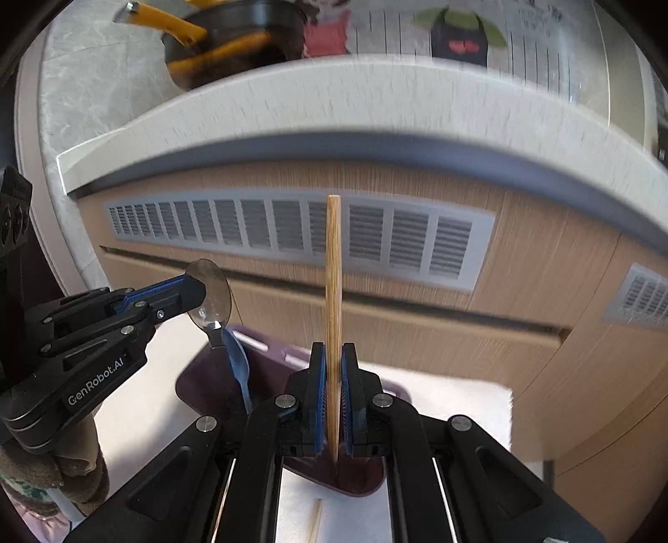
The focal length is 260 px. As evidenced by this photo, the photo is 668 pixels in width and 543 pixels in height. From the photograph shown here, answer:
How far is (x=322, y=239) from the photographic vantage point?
0.784 ft

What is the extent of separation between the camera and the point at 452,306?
9.33 inches

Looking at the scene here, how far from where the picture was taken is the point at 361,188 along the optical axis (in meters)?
0.199

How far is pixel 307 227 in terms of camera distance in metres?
0.236

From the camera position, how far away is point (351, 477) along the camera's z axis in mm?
204

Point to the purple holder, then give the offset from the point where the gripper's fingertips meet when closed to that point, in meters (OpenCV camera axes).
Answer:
(196, 384), offset (-0.128, 0.057, 0.073)

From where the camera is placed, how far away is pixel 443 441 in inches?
2.48

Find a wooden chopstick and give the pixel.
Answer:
(333, 284)

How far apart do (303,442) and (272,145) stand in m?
0.217

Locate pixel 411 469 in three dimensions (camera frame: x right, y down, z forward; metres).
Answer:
(0.019, 0.045, 0.048)

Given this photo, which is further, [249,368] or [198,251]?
[198,251]

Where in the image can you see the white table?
(459, 409)

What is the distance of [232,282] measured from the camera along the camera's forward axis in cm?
33.0

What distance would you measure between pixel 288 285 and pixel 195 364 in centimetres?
14.6

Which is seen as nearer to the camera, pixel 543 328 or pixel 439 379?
pixel 543 328

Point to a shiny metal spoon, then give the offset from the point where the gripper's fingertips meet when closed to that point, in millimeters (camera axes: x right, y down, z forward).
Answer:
(211, 299), offset (-90, -25, 45)

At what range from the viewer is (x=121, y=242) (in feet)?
1.215

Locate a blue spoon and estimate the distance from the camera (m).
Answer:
[239, 367], 0.222 m

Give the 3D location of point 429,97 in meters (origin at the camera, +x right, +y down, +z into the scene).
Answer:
(0.061, -0.117, 0.121)

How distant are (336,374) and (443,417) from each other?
0.212 meters

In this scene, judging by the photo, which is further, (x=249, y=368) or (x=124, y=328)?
(x=249, y=368)

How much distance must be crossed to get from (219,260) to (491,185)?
0.305 metres
